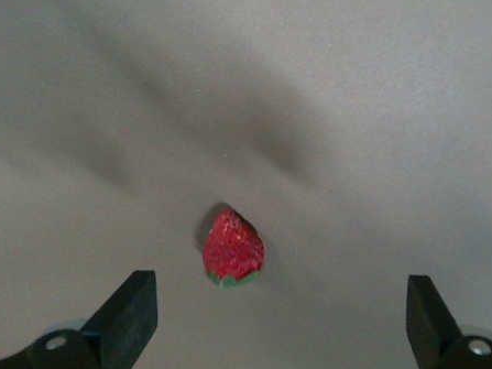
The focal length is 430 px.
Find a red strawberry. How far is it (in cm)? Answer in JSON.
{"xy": [233, 248], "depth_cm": 21.5}
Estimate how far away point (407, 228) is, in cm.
24.1
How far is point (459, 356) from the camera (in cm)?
10.1
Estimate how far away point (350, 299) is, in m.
0.25
